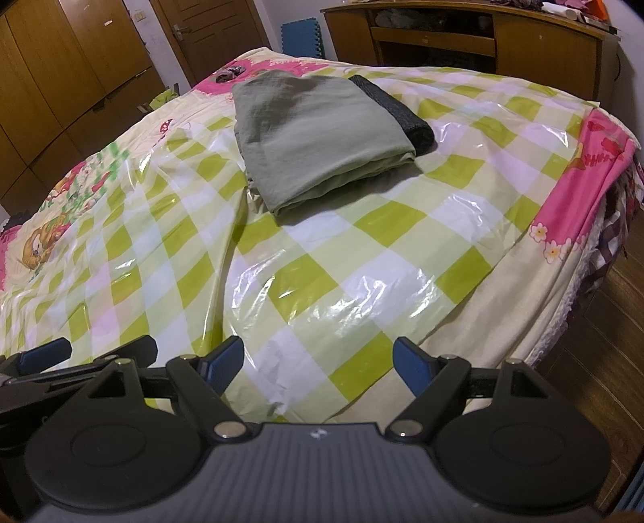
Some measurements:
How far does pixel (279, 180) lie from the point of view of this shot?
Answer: 31.4 cm.
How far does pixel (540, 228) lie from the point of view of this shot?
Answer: 22.6 cm.
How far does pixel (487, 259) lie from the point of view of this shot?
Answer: 22.2 cm.
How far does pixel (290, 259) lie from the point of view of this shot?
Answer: 28.6 cm.
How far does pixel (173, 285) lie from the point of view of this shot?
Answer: 32.3 cm.
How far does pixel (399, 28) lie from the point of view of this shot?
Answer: 87.3 cm.
